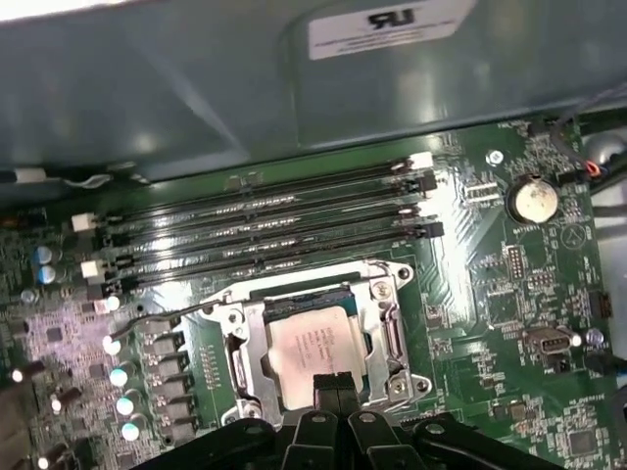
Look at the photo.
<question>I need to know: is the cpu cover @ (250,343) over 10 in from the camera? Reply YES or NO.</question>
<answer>NO</answer>
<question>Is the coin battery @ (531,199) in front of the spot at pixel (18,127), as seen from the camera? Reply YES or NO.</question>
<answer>NO</answer>
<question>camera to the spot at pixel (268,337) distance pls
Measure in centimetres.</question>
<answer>17.7 cm</answer>
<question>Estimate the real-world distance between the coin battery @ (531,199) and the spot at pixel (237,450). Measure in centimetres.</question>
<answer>16.3 cm</answer>
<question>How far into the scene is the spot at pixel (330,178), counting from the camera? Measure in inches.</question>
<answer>7.1 in</answer>
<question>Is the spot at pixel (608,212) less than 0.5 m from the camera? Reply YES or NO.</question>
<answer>YES</answer>
